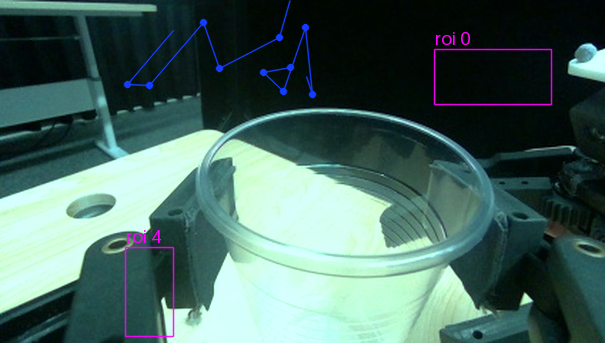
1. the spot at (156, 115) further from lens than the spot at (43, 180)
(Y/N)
Y
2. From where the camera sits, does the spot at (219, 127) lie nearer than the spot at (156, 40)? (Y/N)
Y
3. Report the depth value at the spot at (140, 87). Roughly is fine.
2.1 m
